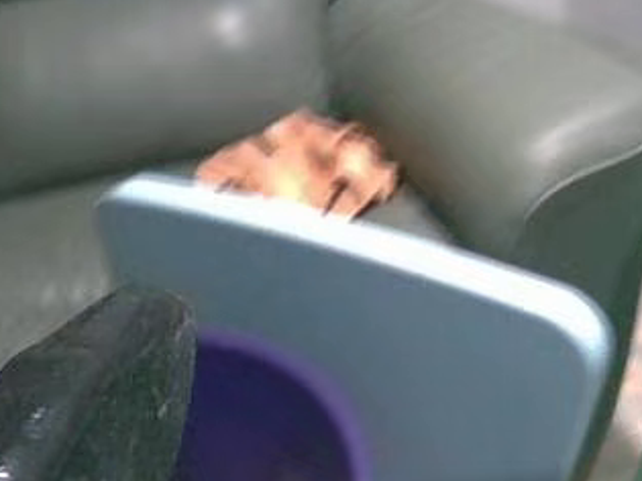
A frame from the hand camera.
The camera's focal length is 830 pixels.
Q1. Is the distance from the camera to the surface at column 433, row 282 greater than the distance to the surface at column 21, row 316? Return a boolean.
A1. False

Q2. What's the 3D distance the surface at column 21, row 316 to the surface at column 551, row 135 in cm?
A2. Approx. 55.9 centimeters.

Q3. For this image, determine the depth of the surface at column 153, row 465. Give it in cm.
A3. Approx. 8.9 centimeters.

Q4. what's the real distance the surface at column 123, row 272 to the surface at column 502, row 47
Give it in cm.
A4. Approx. 50.2 centimeters.

